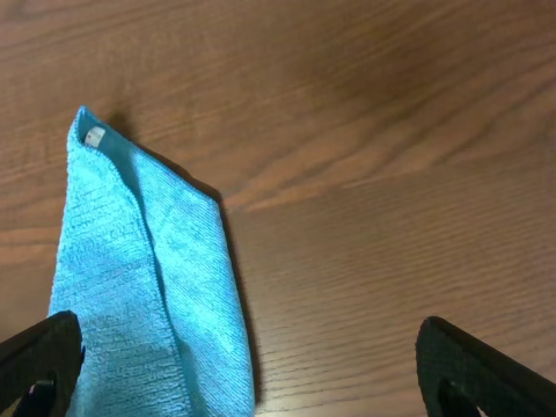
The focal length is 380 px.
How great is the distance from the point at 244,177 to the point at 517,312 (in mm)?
211

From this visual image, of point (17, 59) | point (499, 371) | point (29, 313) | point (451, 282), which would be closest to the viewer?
point (499, 371)

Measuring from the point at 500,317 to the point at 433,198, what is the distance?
0.091 m

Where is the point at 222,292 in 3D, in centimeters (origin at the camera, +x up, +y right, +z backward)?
(-6.2, -4.1, -27.5)

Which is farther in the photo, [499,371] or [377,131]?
[377,131]

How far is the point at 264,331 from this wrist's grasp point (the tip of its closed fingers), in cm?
19.7

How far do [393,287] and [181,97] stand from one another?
0.736 feet

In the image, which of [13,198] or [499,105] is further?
[13,198]

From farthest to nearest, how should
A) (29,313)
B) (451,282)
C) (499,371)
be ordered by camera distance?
(29,313) > (451,282) > (499,371)

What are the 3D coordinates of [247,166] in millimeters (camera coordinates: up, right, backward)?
(34, -25, -298)

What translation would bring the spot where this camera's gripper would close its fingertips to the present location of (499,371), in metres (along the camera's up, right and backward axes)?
(0.005, 0.048, 0.024)

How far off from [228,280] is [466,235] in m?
0.172

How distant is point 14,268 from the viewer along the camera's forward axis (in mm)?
312

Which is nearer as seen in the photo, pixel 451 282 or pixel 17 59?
pixel 451 282

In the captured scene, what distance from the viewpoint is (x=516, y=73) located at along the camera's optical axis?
0.926ft

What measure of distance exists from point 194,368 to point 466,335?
23.5cm

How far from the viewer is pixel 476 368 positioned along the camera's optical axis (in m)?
0.074

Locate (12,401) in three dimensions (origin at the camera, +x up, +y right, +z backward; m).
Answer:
(-0.036, -0.049, -0.065)

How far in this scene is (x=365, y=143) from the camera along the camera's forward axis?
0.289 m

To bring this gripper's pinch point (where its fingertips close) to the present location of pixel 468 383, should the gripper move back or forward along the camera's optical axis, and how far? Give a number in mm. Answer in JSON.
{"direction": "back", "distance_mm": 19}

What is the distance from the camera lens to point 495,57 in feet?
0.935

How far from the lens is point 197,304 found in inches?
10.91

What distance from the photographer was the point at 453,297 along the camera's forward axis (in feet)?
0.890

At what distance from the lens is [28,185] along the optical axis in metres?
0.319

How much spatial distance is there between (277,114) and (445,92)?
125mm

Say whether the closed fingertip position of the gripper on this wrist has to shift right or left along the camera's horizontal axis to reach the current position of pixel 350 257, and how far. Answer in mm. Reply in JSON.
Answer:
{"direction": "right", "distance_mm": 61}

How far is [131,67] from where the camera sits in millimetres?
319
